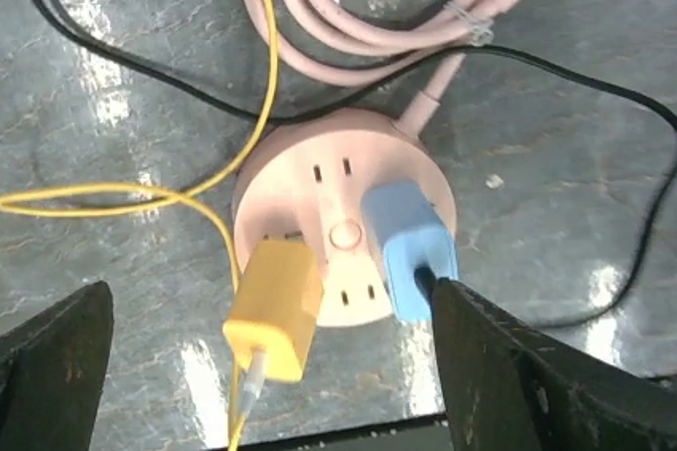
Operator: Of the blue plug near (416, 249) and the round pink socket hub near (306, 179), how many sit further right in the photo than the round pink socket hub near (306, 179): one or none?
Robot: one
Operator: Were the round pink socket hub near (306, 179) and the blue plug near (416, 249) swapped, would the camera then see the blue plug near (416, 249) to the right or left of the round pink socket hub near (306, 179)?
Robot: left
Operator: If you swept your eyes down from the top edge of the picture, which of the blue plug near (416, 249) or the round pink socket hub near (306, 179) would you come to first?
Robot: the round pink socket hub
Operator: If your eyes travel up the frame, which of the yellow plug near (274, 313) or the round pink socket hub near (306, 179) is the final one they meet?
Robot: the round pink socket hub
